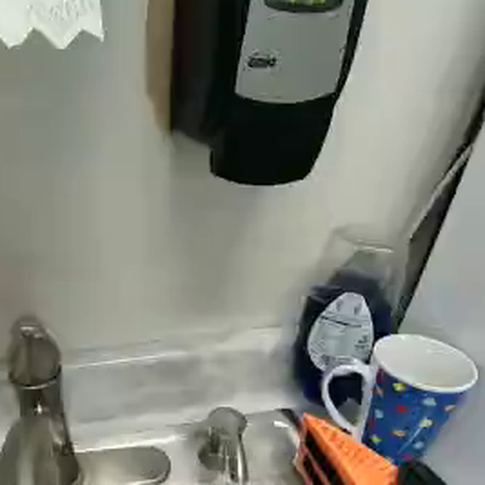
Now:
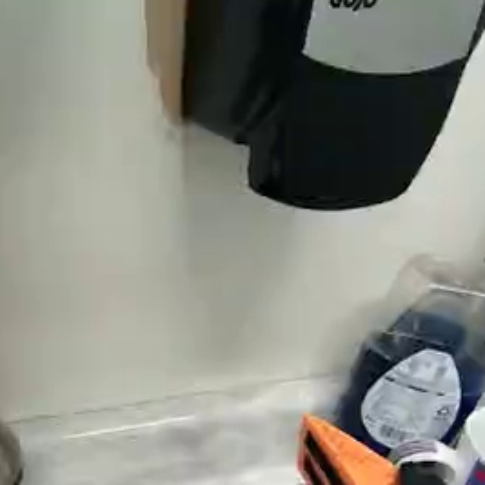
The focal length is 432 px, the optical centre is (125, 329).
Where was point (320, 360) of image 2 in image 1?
[278, 313]
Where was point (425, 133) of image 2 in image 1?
[315, 138]
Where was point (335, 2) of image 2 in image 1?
[251, 64]
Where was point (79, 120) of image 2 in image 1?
[100, 129]
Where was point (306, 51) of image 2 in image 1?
[236, 91]
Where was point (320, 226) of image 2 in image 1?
[271, 204]
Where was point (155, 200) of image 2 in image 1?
[151, 184]
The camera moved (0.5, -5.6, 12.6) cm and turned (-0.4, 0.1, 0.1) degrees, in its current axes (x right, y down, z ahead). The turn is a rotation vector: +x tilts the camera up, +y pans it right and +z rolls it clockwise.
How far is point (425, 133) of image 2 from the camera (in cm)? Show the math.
In image 1: (315, 138)
Lens distortion: small
With the camera's turn undone = (315, 138) rotated by (0.4, -0.1, -0.1) degrees = (314, 134)
Disparity in x = 314 - 425 = -111 px
Pixels from centre = 314 - 125 = 189 px
Depth = (focal length * move right - pixels from centre * move ahead) / disparity = (432 * 0.5 - 189 * 12.6) / (-111) = (216 - 2381.4) / (-111) = -2165.4 / (-111) = 19.5 cm
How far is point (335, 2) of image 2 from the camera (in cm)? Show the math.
In image 1: (251, 64)
Lens distortion: too large to triangulate
Estimated depth ≈ 16.1 cm
